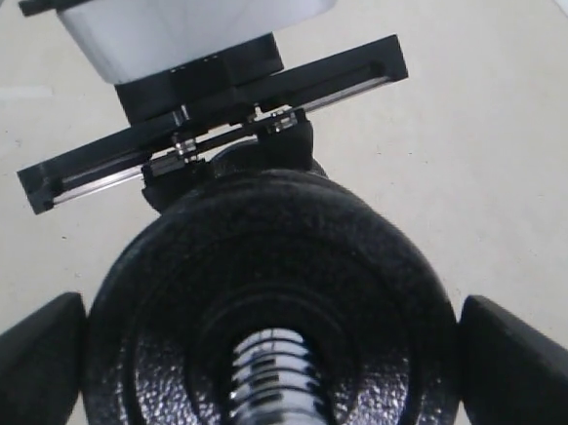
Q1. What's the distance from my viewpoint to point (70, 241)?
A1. 36.3 cm

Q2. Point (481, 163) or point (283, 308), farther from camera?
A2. point (481, 163)

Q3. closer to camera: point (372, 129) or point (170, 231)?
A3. point (170, 231)

